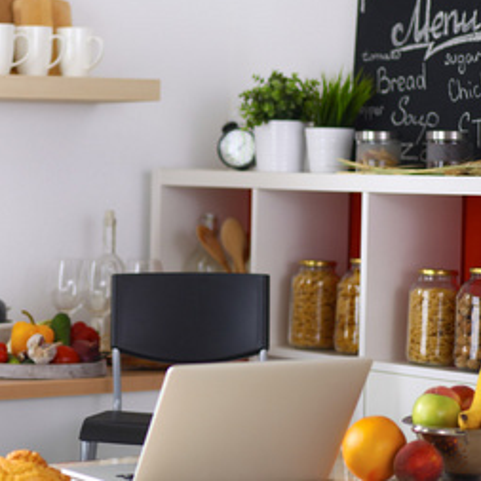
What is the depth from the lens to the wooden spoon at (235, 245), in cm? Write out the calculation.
Edge pixels: (233, 217), (233, 272)
Real size parallel to the image plane ~ 16.3 cm
Apparent size = 272 - 217 = 55 px
Focal length ~ 1300 px
Depth = focal length * real size / apparent size = 1300 * 16.3 / 55 = 385.3 cm
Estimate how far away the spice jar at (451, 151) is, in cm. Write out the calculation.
Edge pixels: (425, 149), (471, 149)
Real size parallel to the image plane ~ 11.4 cm
Apparent size = 471 - 425 = 46 px
Depth = focal length * real size / apparent size = 1300 * 11.4 / 46 = 322.2 cm
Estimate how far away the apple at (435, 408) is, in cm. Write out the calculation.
Edge pixels: (411, 411), (460, 411)
Real size parallel to the image plane ~ 6.8 cm
Apparent size = 460 - 411 = 49 px
Depth = focal length * real size / apparent size = 1300 * 6.8 / 49 = 180.4 cm
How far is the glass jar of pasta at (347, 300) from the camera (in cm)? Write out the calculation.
Edge pixels: (350, 259), (347, 354)
Real size parallel to the image plane ~ 25.4 cm
Apparent size = sqrt((350 - 347)**2 + (354 - 259)**2) = 95 px
Depth = focal length * real size / apparent size = 1300 * 25.4 / 95 = 347.6 cm
